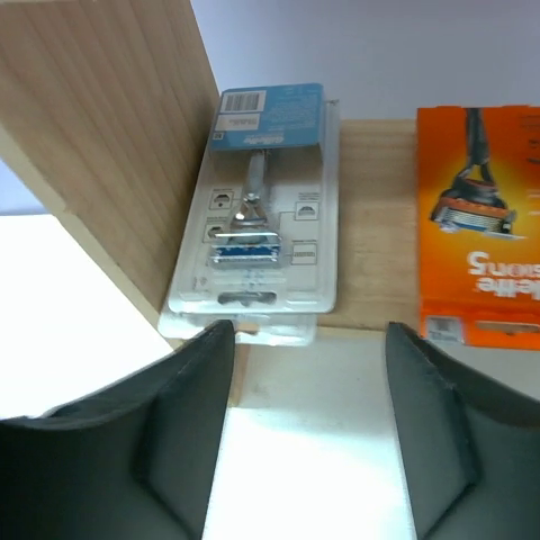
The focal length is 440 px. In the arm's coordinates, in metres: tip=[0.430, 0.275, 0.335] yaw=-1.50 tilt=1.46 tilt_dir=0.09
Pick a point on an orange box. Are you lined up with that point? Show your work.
Orange box: at (509, 270)
Spot straight below the gripper: (354, 480)
Gap right in the picture ≈ 0.107 m
Gap up in the picture ≈ 0.077 m
Picture right, in the arm's axes = (cos(yaw), sin(yaw)) = (cos(-1.50), sin(-1.50)) = (0.071, -0.997)
Picture up, in the arm's axes = (-sin(yaw), cos(yaw)) = (0.997, 0.071)
Move = gap right × picture right + gap up × picture up = 0.107 × (0.071, -0.997) + 0.077 × (0.997, 0.071) = (0.084, -0.101) m
Goal = tip + move = (0.430, 0.275) + (0.084, -0.101) = (0.514, 0.174) m
Length of the move = √(0.084² + (-0.101)²) = 0.131 m
Lined up (within 0.02 m)? 0.131 ≥ 0.02, so no
